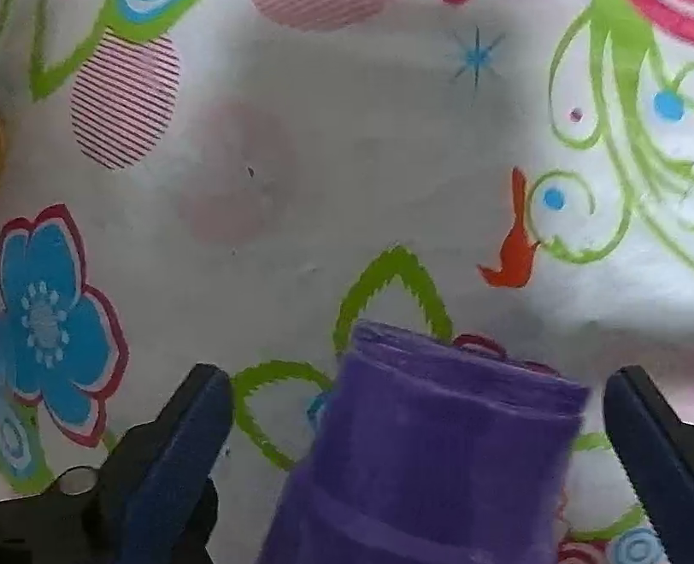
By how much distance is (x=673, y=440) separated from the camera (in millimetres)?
77

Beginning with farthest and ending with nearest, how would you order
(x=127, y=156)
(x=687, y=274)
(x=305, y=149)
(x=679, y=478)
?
(x=127, y=156), (x=305, y=149), (x=687, y=274), (x=679, y=478)

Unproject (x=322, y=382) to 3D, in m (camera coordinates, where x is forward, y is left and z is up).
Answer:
(0.151, 0.007, -0.029)

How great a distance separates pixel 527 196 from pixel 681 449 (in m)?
0.078

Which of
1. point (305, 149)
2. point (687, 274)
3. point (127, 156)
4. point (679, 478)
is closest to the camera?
point (679, 478)

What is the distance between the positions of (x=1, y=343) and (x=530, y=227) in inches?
8.61

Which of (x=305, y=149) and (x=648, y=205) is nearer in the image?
(x=648, y=205)

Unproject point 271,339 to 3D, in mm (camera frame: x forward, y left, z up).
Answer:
(155, 23, -17)

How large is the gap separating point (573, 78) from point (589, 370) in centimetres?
7.9

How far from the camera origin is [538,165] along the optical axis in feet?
0.423

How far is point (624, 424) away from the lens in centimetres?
9.6

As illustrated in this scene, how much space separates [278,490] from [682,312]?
0.429 feet

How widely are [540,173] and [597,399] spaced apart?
0.063 m

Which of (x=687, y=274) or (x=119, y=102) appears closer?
(x=687, y=274)

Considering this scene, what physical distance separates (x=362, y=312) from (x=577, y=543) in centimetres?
9.4

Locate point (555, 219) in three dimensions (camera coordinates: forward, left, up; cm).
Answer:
(12.8, -5.4, 1.6)

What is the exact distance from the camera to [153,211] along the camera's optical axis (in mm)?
167

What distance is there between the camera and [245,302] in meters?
0.158

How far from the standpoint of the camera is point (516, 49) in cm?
12.8

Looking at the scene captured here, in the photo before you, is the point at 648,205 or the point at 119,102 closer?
the point at 648,205

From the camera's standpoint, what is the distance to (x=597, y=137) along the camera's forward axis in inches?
4.85

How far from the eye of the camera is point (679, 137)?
0.380 feet

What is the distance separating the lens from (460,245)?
0.137m
